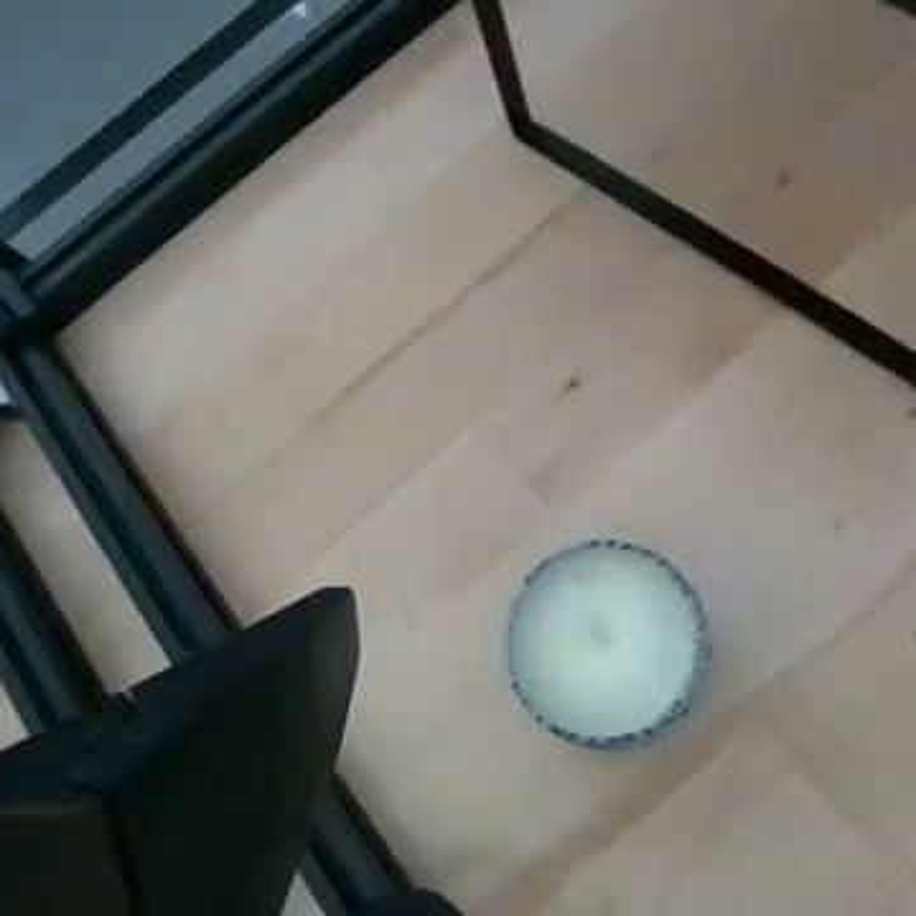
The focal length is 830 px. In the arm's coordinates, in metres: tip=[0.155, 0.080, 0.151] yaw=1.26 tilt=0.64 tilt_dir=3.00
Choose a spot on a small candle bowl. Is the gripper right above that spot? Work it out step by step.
Small candle bowl: pixel (606, 645)
Spot straight below the gripper: (655, 663)
Error right in the image ≈ -0.014 m
Error up in the image ≈ 0.005 m
Image right, in the arm's axes = (cos(yaw), sin(yaw)) = (cos(1.26), sin(1.26)) = (0.306, 0.952)
Image up, in the arm's axes = (-sin(yaw), cos(yaw)) = (-0.952, 0.306)
Move = error right × image right + error up × image up = -0.014 × (0.306, 0.952) + 0.005 × (-0.952, 0.306) = (-0.009, -0.012) m
New position = tip + move = (0.155, 0.080) + (-0.009, -0.012) = (0.146, 0.068) m
Length of the move = √((-0.009)² + (-0.012)²) = 0.015 m
Lined up (within 0.02 m)? 0.015 < 0.02, so yes
